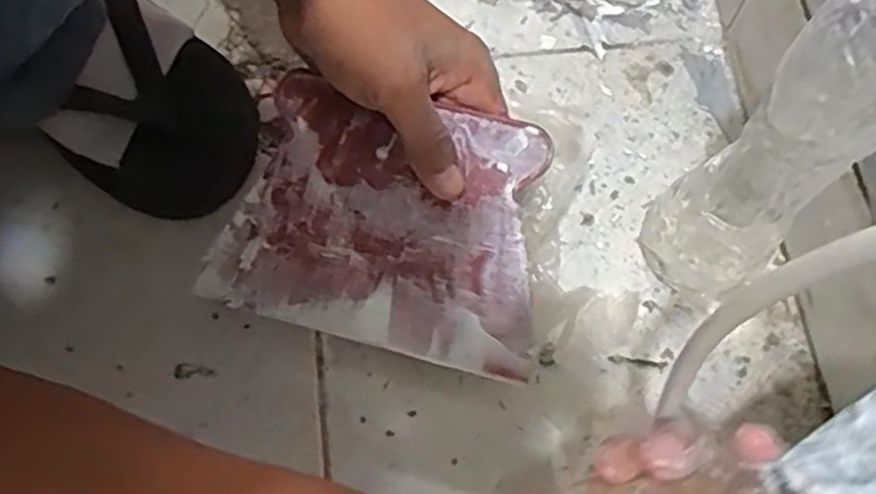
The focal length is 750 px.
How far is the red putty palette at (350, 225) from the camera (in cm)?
37.1
